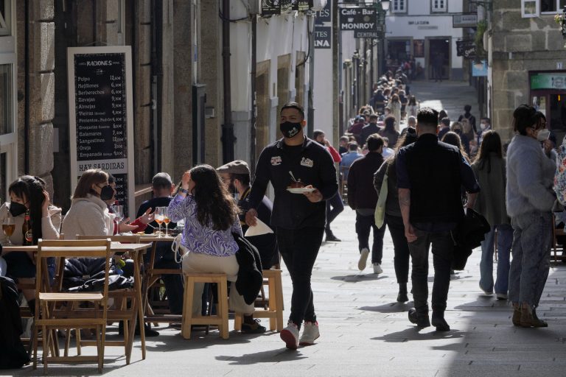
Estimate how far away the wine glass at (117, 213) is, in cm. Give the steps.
Endpoints: (116, 204), (118, 222)
Actual span ≈ 14.4 cm
Span in the image = √((118 - 116)² + (222 - 204)²) = 18 px
Focal length ≈ 2350 px
Depth = focal length · actual span / span in the image = 2350 · 14.4 / 18 = 1880.0 cm
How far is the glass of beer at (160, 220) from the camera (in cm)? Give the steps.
Endpoints: (160, 206), (160, 231)
Actual span ≈ 19.3 cm
Span in the image = 231 - 206 = 25 px
Depth = focal length · actual span / span in the image = 2350 · 19.3 / 25 = 1814.2 cm
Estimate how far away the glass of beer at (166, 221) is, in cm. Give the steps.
Endpoints: (163, 207), (167, 234)
Actual span ≈ 21.5 cm
Span in the image = √((167 - 163)² + (234 - 207)²) = 27 px
Depth = focal length · actual span / span in the image = 2350 · 21.5 / 27 = 1871.3 cm
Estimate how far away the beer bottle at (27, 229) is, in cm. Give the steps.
Endpoints: (27, 209), (28, 245)
Actual span ≈ 24.6 cm
Span in the image = √((28 - 27)² + (245 - 209)²) = 36 px
Depth = focal length · actual span / span in the image = 2350 · 24.6 / 36 = 1605.8 cm
